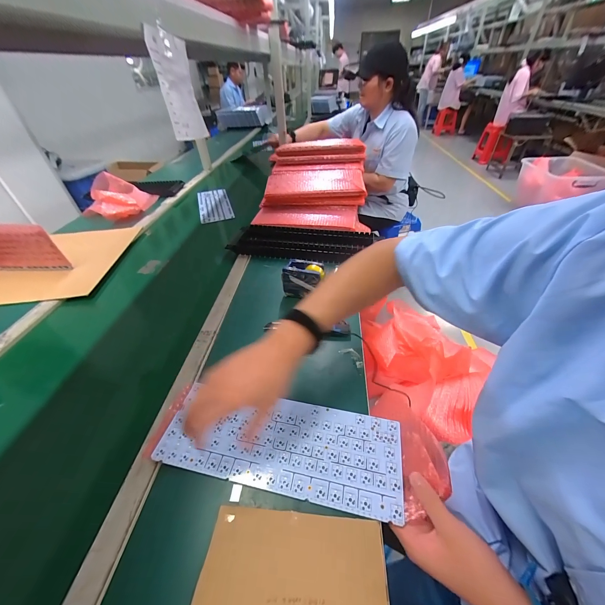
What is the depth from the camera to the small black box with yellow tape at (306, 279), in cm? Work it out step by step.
Opposite edges: (281, 275), (325, 275)
True size parallel to the image plane: about 10.3 cm
Size in the image = 325 - 281 = 44 px
Focal length: about 260 px
Distance = focal length * true size / size in the image = 260 * 10.3 / 44 = 60.9 cm
